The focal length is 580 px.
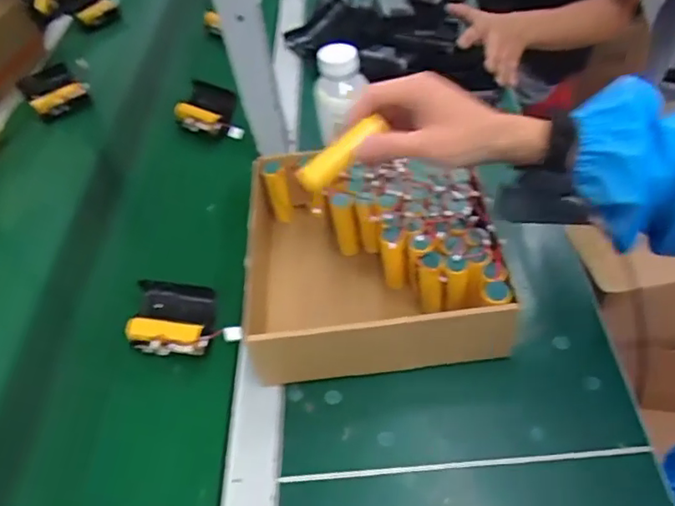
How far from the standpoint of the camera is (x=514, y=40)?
85.9 cm

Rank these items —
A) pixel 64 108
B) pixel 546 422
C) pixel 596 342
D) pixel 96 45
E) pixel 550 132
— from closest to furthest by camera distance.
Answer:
pixel 550 132, pixel 546 422, pixel 596 342, pixel 64 108, pixel 96 45

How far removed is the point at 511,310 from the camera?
462 mm

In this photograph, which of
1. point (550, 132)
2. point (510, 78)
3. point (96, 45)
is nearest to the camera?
point (550, 132)

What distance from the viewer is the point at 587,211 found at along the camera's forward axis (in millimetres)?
438

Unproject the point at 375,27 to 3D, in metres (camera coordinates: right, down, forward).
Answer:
(0.061, -0.360, 0.919)

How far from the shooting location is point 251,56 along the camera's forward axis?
63.9 cm

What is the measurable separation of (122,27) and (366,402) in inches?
37.53

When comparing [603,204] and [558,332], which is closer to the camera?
[603,204]

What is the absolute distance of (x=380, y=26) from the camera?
36.17 inches

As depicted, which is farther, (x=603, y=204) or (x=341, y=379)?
(x=341, y=379)

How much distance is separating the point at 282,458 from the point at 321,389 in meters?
0.069

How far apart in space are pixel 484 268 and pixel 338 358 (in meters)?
0.148

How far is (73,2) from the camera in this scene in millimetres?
1150

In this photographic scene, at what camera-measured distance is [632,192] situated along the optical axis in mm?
428

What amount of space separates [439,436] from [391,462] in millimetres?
45

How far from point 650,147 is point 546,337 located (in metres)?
0.190

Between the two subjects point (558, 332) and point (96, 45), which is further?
point (96, 45)

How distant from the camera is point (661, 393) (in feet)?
3.564

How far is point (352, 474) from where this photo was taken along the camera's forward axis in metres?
0.462

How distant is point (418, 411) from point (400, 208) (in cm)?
18.7

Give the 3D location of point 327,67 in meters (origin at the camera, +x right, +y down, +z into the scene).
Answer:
(-0.011, -0.200, 0.624)

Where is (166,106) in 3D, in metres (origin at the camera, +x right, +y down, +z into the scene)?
(-0.359, -0.309, 1.240)
